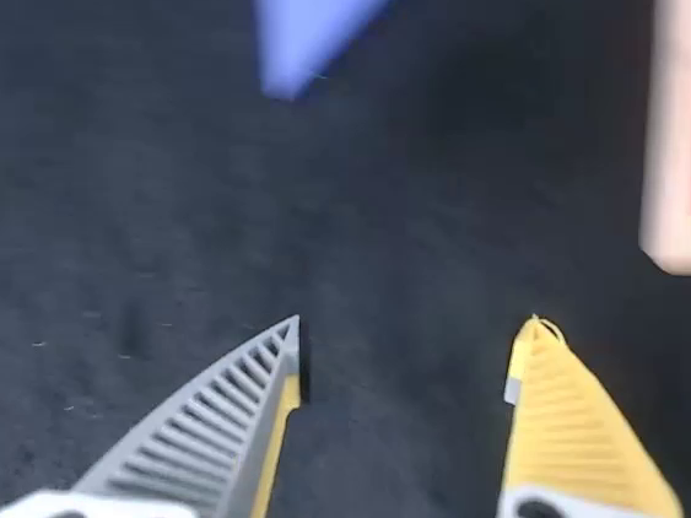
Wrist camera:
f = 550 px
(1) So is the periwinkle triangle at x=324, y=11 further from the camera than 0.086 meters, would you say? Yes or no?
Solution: yes
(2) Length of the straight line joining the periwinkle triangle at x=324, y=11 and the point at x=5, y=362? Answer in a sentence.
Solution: Measured point to point, the periwinkle triangle at x=324, y=11 and the point at x=5, y=362 are 0.171 meters apart.
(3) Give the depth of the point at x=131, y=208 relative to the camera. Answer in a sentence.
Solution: In camera coordinates, the point at x=131, y=208 has a depth of 0.188 meters.
